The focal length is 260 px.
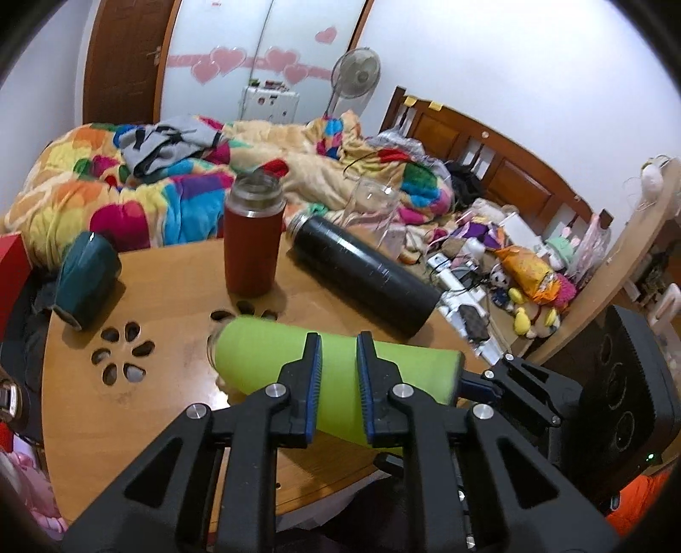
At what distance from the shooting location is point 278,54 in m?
1.476

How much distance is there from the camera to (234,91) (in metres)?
1.559

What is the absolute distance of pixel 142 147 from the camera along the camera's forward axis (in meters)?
0.521

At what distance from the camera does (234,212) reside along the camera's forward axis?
0.705ft

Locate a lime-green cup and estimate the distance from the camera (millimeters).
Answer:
(273, 362), 147 millimeters

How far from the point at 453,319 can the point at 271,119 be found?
165.6cm

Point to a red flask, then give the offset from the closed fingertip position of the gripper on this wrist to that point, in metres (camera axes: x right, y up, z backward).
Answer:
(253, 243), offset (-0.082, 0.065, -0.107)

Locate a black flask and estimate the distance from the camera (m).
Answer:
(366,277), 0.298 m

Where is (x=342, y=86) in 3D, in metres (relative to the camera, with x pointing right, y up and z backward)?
(0.016, 1.314, -1.482)

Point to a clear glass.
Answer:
(375, 213)

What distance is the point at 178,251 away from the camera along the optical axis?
304 millimetres

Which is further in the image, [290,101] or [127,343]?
[290,101]

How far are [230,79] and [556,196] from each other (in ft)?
7.382

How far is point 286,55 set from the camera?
151.0cm

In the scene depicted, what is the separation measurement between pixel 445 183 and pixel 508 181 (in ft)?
1.538

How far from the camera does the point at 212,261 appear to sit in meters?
0.310

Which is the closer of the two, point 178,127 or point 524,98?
point 178,127

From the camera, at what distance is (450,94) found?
1.155 metres

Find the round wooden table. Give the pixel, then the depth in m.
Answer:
[170, 404], 0.168 m

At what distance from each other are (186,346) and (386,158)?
823mm

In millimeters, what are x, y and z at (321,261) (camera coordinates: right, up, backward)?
(-24, 17, -324)

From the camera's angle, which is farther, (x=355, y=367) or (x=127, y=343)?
(x=127, y=343)
